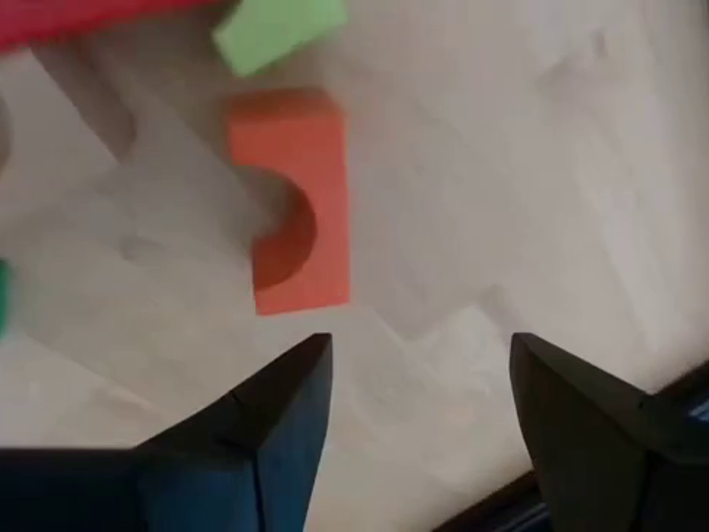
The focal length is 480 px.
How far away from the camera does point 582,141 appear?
0.170 m

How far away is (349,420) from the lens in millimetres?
230

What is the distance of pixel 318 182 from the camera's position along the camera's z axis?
126mm

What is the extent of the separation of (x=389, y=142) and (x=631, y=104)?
0.091 metres

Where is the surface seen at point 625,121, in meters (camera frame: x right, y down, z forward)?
(0.100, -0.053, 0.170)

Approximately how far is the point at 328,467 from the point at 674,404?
0.206m

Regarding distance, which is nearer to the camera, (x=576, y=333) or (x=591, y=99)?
(x=591, y=99)

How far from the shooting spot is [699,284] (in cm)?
23.1

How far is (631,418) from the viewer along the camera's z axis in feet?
0.208

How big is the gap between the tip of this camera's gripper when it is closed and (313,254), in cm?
4.6

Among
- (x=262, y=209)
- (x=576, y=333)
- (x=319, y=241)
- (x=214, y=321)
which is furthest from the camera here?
(x=576, y=333)

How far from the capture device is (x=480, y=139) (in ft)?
0.531

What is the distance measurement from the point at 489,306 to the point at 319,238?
103mm

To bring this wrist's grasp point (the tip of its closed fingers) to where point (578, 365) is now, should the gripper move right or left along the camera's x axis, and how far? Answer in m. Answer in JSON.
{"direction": "right", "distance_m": 0.025}

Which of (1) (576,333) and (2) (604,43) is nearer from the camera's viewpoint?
(2) (604,43)

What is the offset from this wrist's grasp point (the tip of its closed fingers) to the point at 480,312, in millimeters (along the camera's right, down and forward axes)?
(40, 2, 100)

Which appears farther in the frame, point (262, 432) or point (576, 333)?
point (576, 333)

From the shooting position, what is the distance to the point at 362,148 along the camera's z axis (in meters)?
0.155

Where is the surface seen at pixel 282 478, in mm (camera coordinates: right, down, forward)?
(-11, 31, 71)

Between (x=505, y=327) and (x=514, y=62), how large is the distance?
118 mm

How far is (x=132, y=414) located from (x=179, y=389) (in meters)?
0.023

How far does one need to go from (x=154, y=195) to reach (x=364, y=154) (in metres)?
0.067

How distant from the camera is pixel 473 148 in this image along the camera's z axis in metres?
0.163

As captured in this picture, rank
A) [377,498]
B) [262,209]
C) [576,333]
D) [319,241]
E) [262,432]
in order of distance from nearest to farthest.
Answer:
[262,432] < [319,241] < [262,209] < [576,333] < [377,498]

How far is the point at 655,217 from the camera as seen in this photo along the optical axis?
20.0 cm

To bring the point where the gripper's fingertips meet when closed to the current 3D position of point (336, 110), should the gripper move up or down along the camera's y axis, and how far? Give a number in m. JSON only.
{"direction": "up", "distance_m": 0.058}

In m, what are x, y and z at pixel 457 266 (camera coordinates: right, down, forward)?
(0.042, 0.000, 0.191)
